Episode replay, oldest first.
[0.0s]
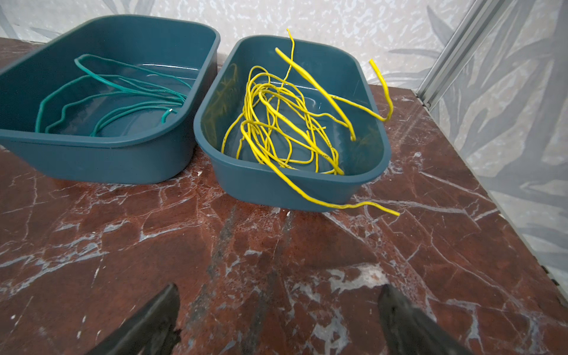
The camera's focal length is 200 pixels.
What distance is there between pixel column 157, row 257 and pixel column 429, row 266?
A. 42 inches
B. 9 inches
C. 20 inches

B

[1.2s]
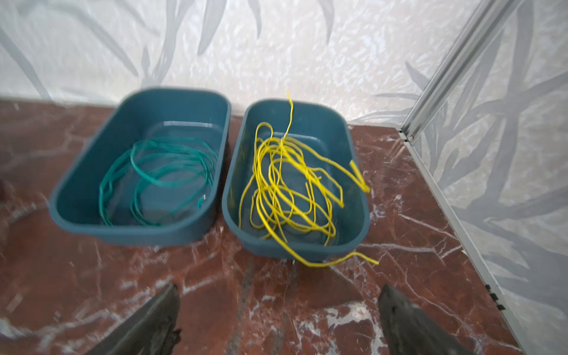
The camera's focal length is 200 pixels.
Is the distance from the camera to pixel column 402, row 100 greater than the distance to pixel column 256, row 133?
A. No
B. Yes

B

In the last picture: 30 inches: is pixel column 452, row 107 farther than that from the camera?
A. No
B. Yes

A

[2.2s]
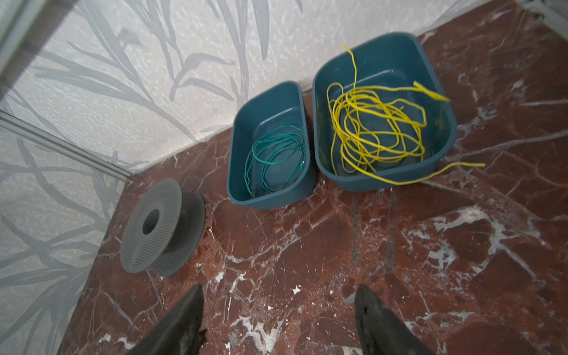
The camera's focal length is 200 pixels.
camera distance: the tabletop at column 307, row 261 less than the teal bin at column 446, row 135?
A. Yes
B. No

B

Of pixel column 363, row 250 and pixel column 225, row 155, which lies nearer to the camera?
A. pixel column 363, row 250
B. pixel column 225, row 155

A

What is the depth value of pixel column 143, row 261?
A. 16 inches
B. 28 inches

A

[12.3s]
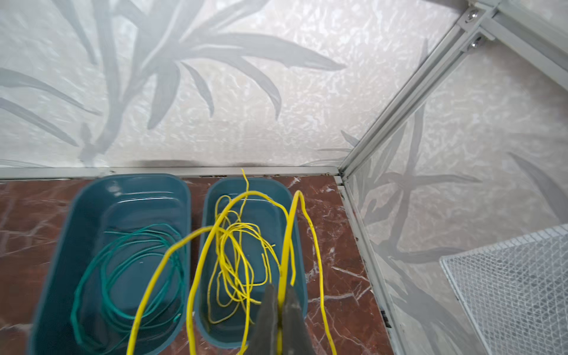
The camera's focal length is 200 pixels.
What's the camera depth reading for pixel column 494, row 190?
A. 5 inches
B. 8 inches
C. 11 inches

C

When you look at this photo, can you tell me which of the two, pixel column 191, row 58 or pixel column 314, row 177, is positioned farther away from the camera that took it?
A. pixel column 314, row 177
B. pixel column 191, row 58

A

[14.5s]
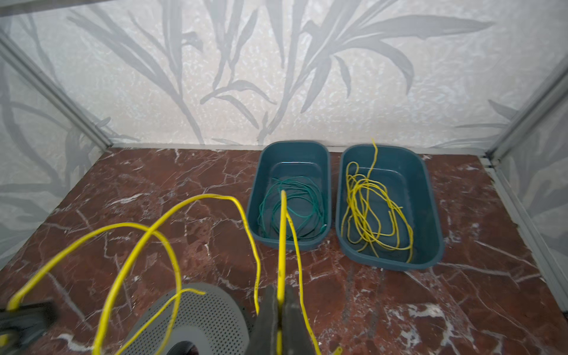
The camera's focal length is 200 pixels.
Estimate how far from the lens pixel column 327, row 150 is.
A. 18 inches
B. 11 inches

A

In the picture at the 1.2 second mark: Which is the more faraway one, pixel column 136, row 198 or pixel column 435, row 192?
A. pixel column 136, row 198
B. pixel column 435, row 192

B

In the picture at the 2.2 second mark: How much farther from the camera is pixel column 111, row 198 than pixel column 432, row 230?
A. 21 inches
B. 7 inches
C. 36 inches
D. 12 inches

A

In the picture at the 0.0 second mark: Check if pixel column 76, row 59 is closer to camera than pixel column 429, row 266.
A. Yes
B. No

B

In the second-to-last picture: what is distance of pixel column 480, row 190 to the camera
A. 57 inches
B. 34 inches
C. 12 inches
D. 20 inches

C

